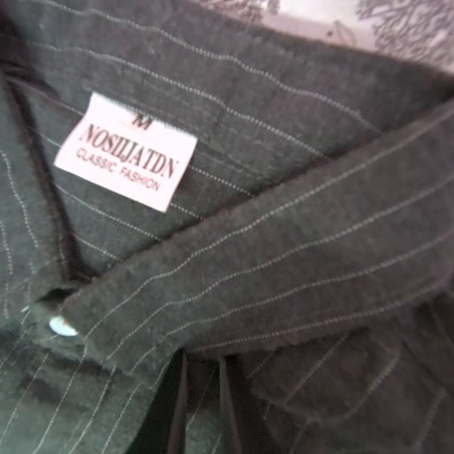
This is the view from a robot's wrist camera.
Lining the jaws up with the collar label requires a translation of 2.6 centimetres to the left and 7.0 centimetres up.
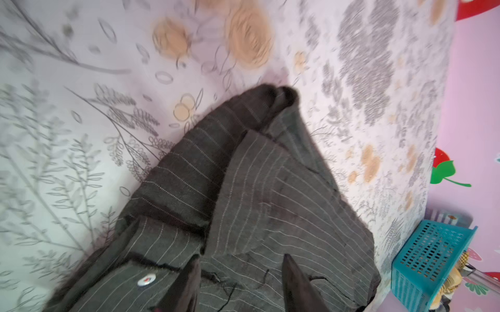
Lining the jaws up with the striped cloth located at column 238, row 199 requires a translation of 0.3 centimetres to the left and 0.4 centimetres up.
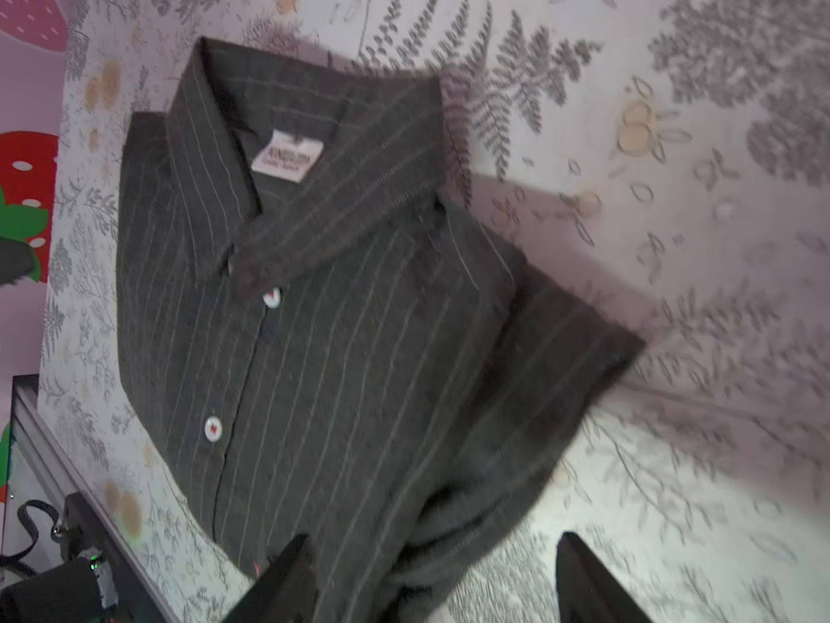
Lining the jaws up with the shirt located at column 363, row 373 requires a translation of 2.7 centimetres to the left and 0.7 centimetres up.
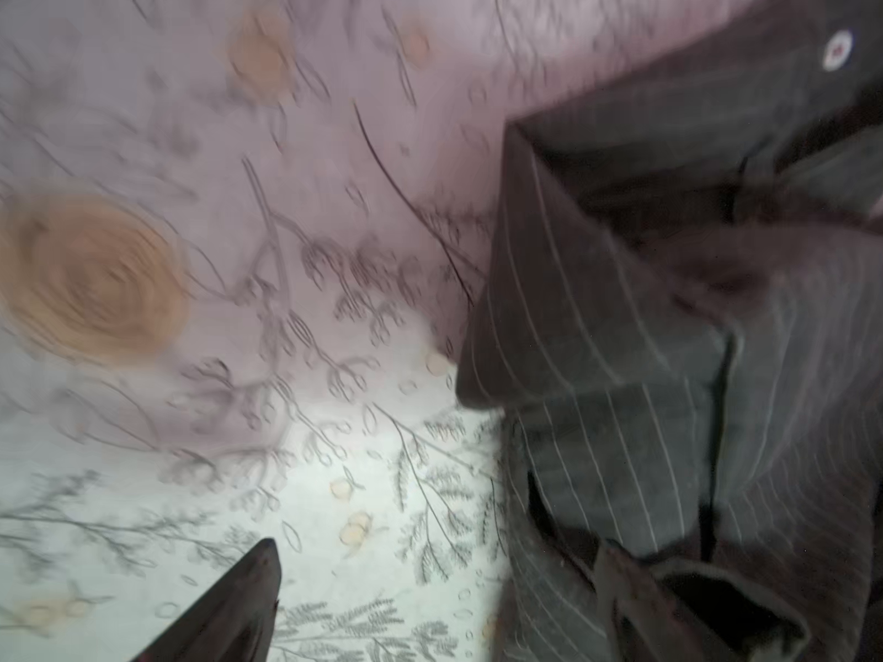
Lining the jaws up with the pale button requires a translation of 14.5 centimetres to the right and 11.7 centimetres up.
